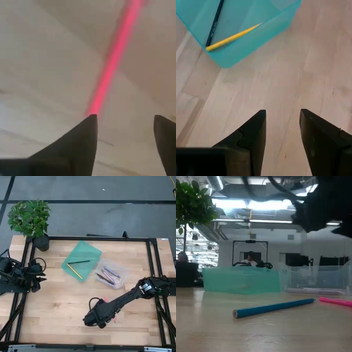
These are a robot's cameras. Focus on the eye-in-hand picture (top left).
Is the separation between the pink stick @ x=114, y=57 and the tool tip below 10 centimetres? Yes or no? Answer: Yes.
